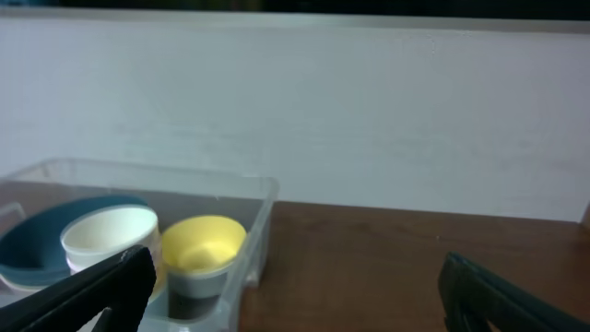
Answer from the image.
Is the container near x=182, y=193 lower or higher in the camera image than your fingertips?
higher
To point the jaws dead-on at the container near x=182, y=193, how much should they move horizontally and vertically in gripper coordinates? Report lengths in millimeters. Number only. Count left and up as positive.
[178, -169]
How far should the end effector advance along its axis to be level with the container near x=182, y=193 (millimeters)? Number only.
344
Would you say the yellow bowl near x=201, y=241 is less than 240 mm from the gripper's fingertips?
no
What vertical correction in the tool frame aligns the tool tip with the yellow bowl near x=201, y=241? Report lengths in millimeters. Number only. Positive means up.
-221
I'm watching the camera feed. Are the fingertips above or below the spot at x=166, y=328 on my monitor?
above
